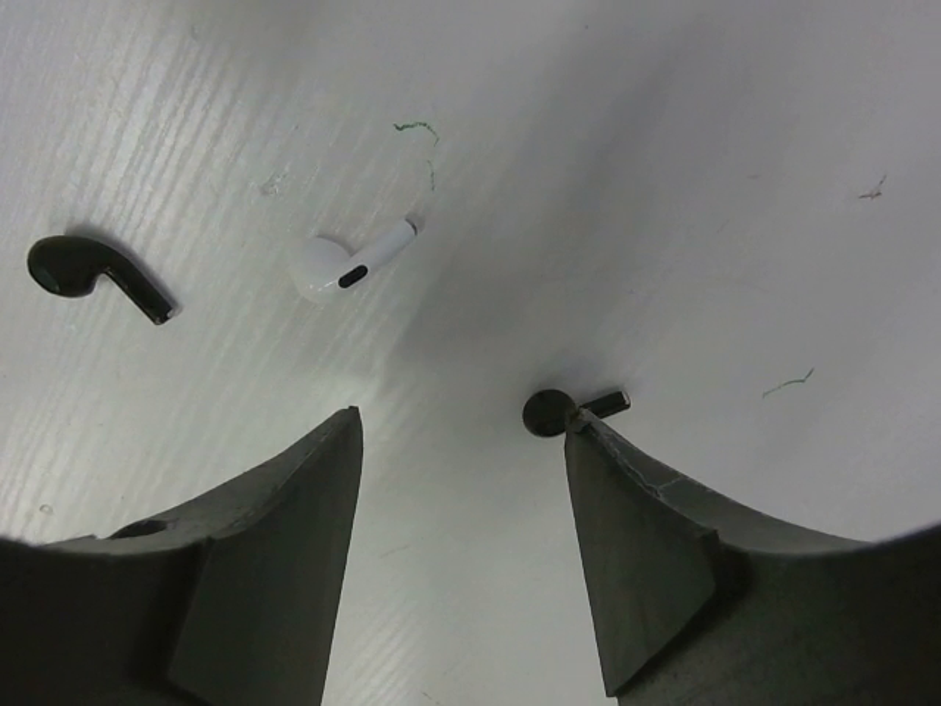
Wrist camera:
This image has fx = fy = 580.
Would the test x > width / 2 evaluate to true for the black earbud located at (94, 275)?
No

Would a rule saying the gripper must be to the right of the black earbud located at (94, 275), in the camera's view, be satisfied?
Yes

